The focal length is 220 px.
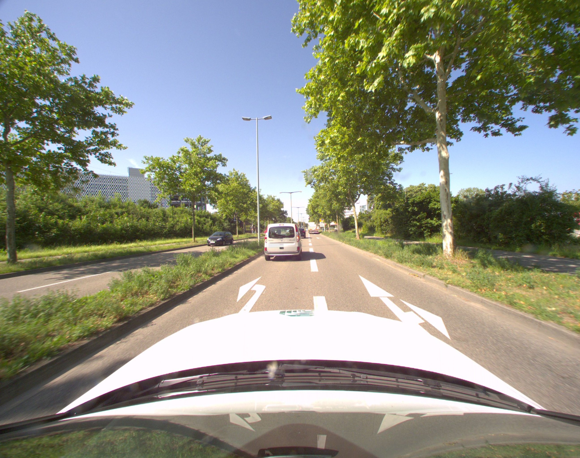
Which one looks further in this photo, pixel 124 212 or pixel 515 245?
pixel 124 212

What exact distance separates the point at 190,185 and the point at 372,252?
1758 centimetres

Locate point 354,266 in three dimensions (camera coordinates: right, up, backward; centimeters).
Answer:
(230, -147, -830)

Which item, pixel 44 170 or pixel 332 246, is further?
pixel 332 246

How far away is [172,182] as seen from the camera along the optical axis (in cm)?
2223

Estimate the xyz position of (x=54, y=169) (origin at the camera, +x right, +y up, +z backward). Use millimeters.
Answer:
(-12586, 3010, -11406)

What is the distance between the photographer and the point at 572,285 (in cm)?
485

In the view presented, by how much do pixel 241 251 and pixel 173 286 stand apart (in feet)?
18.7

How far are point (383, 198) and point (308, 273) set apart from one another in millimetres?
19633

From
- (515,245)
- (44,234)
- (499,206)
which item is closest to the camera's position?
(515,245)

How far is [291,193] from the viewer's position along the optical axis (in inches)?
2026

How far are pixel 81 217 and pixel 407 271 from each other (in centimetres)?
3556

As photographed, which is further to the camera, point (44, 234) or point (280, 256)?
point (44, 234)

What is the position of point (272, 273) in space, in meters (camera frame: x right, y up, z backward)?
(-0.73, -1.54, -7.34)

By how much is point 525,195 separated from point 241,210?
121 ft

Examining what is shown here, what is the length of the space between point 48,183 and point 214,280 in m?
14.0

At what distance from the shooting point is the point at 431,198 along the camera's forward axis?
2180 centimetres

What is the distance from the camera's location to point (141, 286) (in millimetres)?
4714

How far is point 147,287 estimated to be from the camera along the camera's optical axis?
184 inches

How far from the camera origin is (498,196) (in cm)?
1528

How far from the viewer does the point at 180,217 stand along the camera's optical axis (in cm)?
4540

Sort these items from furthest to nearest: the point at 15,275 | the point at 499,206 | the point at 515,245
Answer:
the point at 499,206
the point at 515,245
the point at 15,275

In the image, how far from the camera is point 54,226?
21001 millimetres
